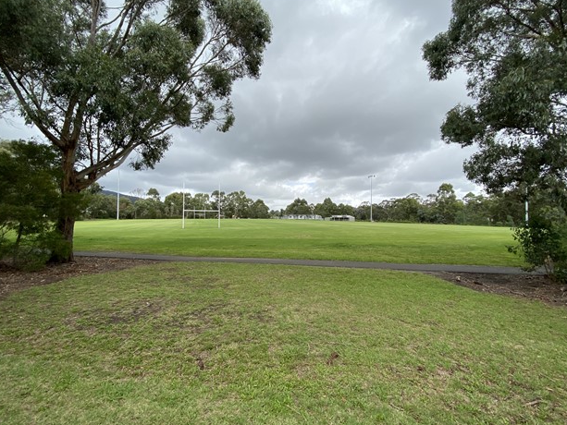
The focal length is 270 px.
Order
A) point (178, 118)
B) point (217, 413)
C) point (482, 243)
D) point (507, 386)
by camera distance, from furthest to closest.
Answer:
point (482, 243) > point (178, 118) > point (507, 386) > point (217, 413)

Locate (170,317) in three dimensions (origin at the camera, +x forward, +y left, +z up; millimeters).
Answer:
(4504, 1861, -1737)

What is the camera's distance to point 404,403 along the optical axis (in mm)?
2480

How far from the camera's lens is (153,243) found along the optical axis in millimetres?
16700

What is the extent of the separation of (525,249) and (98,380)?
402 inches

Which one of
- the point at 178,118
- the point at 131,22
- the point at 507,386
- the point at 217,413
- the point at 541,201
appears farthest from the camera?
the point at 178,118

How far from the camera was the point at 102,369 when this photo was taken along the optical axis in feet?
9.79

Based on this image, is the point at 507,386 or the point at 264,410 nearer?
the point at 264,410

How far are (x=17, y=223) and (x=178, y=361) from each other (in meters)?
7.82

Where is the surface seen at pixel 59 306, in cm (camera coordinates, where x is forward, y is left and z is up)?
(504, 413, -174)

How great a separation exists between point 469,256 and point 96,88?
50.2 feet

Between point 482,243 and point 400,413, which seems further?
point 482,243

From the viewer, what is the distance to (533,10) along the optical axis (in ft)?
21.9

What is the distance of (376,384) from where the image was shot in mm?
2740

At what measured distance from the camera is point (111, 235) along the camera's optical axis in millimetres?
22985

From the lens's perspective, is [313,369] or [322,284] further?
[322,284]

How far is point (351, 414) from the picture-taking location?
91.6 inches

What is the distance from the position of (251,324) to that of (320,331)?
3.48 feet

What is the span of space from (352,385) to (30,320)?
4.98m

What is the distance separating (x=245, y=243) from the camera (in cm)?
1701

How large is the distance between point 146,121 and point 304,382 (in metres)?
9.03

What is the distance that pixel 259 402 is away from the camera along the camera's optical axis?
244 cm

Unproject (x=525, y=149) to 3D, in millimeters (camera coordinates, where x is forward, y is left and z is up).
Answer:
(6312, -5547, 1442)
